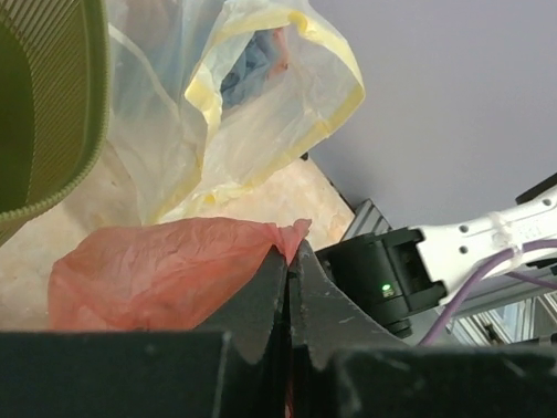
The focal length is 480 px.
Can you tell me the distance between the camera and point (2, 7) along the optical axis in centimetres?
35.5

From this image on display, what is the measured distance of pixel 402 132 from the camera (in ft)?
2.86

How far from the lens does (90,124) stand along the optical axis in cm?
28.1

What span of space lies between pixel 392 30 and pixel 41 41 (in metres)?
0.60

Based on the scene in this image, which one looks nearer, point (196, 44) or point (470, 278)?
point (470, 278)

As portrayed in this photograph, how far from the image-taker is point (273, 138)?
687 mm

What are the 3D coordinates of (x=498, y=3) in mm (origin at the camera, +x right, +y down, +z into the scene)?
(334, -310, 697)

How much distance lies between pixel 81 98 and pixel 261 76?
411mm

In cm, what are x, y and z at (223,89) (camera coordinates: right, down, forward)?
(-7.8, -17.2, 67.8)

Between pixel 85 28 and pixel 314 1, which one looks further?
pixel 314 1

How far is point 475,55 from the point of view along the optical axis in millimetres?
749

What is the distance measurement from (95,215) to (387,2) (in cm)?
56.2

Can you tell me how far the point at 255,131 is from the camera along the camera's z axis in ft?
2.32

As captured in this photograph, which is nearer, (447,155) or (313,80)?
(313,80)

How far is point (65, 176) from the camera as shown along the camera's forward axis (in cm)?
26.4

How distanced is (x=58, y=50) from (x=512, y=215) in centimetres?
37.9

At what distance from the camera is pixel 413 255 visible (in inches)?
14.99

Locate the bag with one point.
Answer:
[158, 271]
